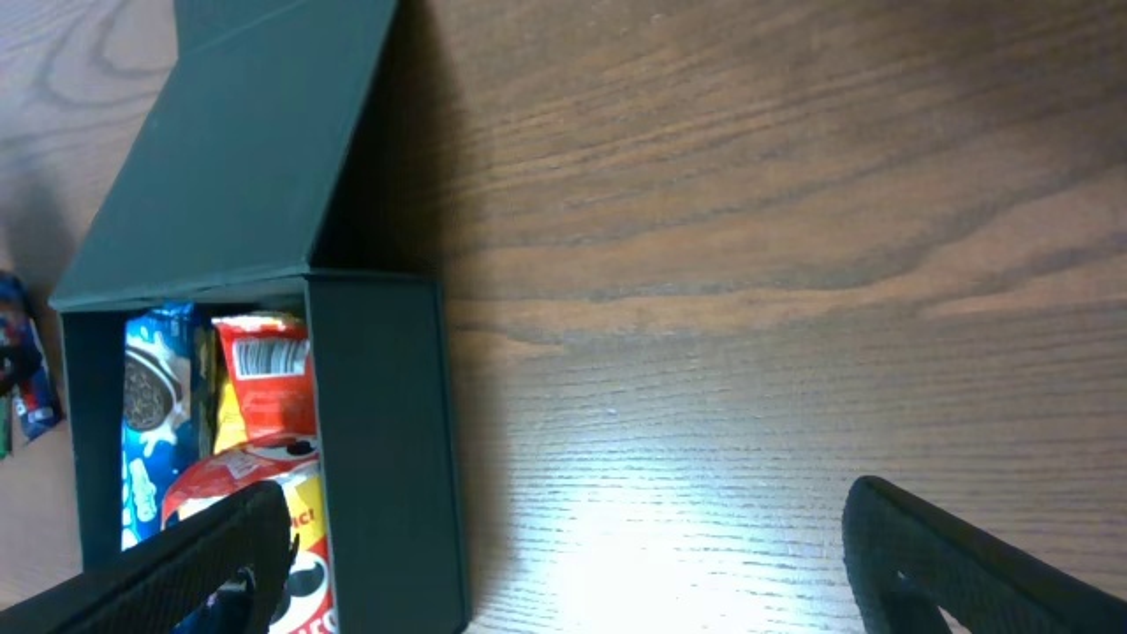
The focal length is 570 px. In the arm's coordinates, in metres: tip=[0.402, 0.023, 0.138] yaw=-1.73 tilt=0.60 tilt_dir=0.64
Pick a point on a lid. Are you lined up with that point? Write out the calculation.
Lid: at (208, 219)
Where the gripper would land, going straight down: (723, 394)
Error right in the picture ≈ -0.225 m
Error up in the picture ≈ 0.073 m
Picture right, in the arm's axes = (cos(yaw), sin(yaw)) = (cos(-1.73), sin(-1.73)) = (-0.159, -0.987)
Picture up, in the arm's axes = (-sin(yaw), cos(yaw)) = (0.987, -0.159)
Move = error right × picture right + error up × picture up = -0.225 × (-0.159, -0.987) + 0.073 × (0.987, -0.159) = (0.108, 0.210) m
Target = tip + move = (0.402, 0.023) + (0.108, 0.210) = (0.510, 0.233) m
Distance to move = √(0.108² + 0.210²) = 0.236 m
Lined up (within 0.02 m)? 0.236 ≥ 0.02, so no
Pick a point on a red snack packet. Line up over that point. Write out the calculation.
Red snack packet: at (265, 337)
Where the gripper would land, going straight down: (723, 394)
Error right in the picture ≈ -0.215 m
Error up in the picture ≈ 0.017 m
Picture right, in the arm's axes = (cos(yaw), sin(yaw)) = (cos(-1.73), sin(-1.73)) = (-0.159, -0.987)
Picture up, in the arm's axes = (-sin(yaw), cos(yaw)) = (0.987, -0.159)
Move = error right × picture right + error up × picture up = -0.215 × (-0.159, -0.987) + 0.017 × (0.987, -0.159) = (0.051, 0.210) m
Target = tip + move = (0.402, 0.023) + (0.051, 0.210) = (0.453, 0.233) m
Distance to move = √(0.051² + 0.210²) = 0.216 m
Already lined up (within 0.02 m)? 0.216 ≥ 0.02, so no
